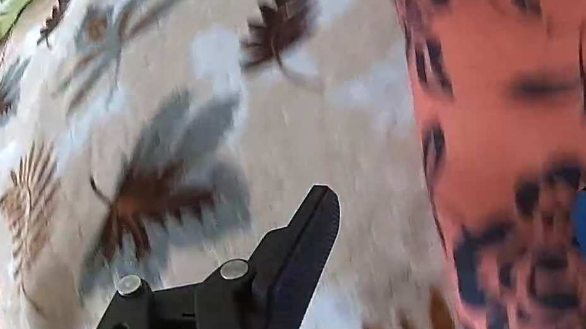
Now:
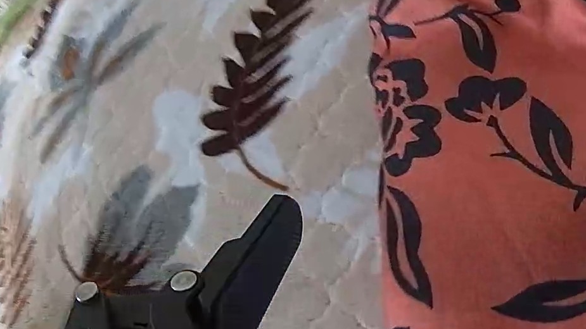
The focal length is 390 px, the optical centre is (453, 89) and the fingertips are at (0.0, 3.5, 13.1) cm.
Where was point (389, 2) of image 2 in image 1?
out of view
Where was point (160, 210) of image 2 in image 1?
[202, 124]
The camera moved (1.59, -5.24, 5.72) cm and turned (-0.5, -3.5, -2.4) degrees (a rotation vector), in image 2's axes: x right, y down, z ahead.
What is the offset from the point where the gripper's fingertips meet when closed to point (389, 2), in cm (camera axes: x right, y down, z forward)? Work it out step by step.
In image 1: out of view, so can't triangulate
Depth ≈ 16.8 cm
Right of the camera ≈ -2.9 cm
Down from the camera ≈ -3.9 cm
From the fingertips = (right, down, depth) - fingertips = (-2.9, -3.9, 16.8) - (0.0, 3.5, 13.1) = (-2.9, -7.4, 3.7) cm
Would the fingertips close on that exact spot? no
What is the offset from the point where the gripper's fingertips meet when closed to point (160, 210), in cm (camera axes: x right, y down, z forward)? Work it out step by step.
In image 1: (202, 124)
Lens distortion: too large to triangulate
Depth ≈ 16.4 cm
Right of the camera ≈ -16.4 cm
Down from the camera ≈ 6.7 cm
From the fingertips = (right, down, depth) - fingertips = (-16.4, 6.7, 16.4) - (0.0, 3.5, 13.1) = (-16.4, 3.2, 3.3) cm
Would the fingertips close on that exact spot? no
